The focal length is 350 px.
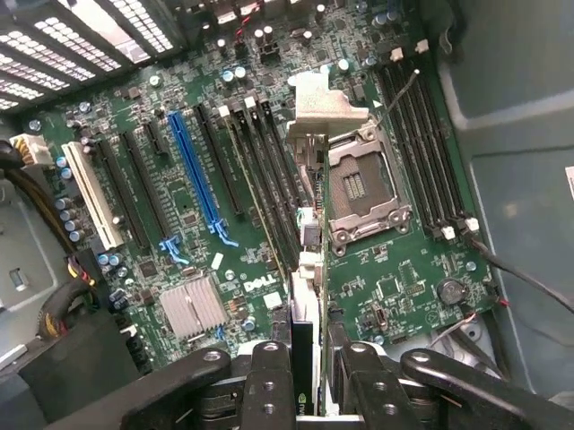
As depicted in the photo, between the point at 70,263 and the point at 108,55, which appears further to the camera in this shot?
the point at 70,263

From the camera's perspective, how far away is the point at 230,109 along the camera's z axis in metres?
0.266

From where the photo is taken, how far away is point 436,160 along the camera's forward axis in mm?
284

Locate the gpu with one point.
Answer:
(309,224)

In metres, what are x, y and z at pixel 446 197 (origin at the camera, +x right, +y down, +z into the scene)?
(0.131, -0.018, 0.288)

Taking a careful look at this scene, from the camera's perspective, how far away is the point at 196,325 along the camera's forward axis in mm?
289

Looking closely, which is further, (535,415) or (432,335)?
(432,335)

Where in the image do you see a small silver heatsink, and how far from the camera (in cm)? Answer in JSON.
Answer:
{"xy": [194, 304], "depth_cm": 28.4}

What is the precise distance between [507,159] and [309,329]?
194 millimetres

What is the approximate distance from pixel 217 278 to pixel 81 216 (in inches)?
4.76

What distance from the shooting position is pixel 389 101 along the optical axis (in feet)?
0.914

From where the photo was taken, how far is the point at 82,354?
0.224 metres

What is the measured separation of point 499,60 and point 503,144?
54mm

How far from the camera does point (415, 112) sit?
28.1 centimetres

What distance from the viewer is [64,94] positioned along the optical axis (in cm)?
27.0

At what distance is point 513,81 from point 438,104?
0.242 ft

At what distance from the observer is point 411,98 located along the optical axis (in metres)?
0.280

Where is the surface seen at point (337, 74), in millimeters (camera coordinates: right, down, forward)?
(41, -114, 277)

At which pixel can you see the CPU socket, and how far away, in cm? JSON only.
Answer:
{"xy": [362, 188], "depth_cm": 28.8}

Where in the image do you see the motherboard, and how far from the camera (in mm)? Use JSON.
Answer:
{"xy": [395, 287], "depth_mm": 301}

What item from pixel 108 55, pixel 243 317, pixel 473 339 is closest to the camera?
pixel 108 55
